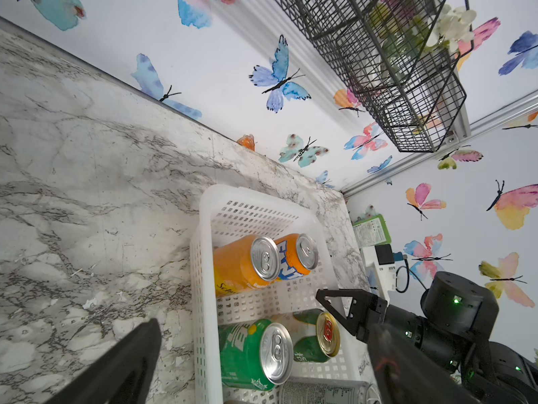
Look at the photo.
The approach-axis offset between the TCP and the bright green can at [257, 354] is 3 in.
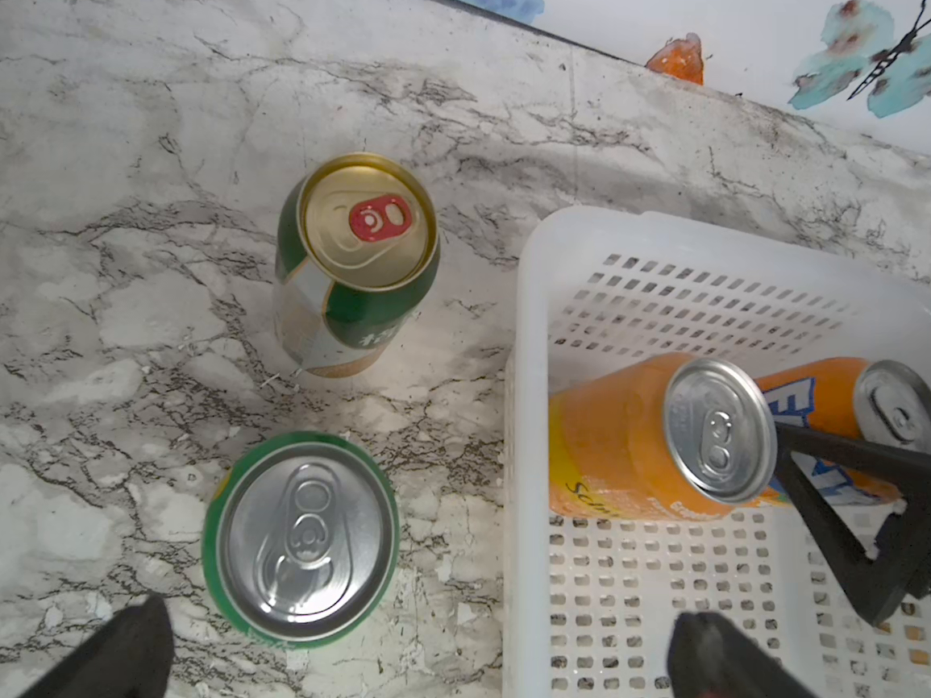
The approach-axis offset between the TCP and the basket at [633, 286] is 8 in.
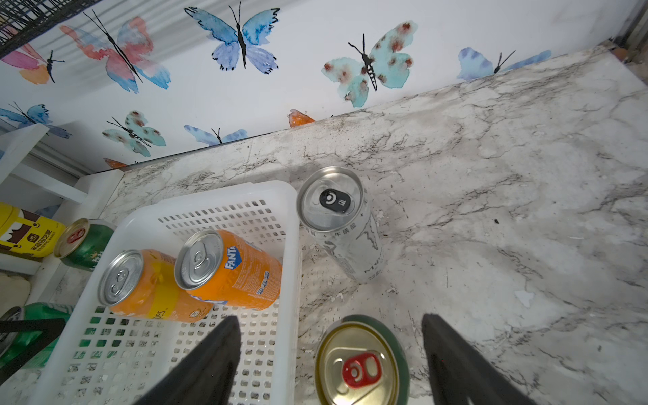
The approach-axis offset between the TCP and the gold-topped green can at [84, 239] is 7 in.
